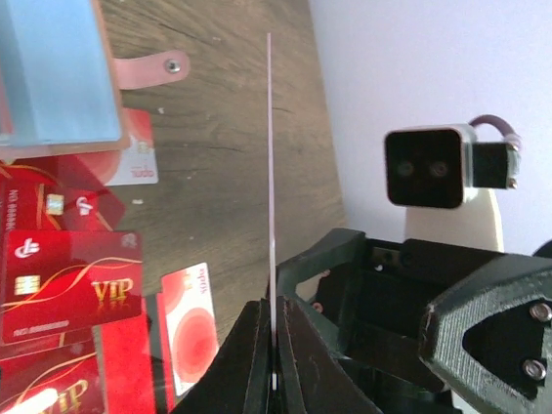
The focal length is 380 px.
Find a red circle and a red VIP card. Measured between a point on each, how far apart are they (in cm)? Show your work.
Red circle: pixel (193, 348), depth ≈ 29.0 cm
Red VIP card: pixel (67, 281), depth ≈ 20.8 cm
Gap across the image ≈ 8.9 cm
Depth gap = 29.0 - 20.8 = 8.2 cm
Straight-line distance = sqrt(gap across the image^2 + depth gap^2) = sqrt(8.9^2 + 8.2^2) = 12.1 cm
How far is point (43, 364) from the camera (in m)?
0.191
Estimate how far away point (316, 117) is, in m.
0.629
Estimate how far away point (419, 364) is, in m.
0.178
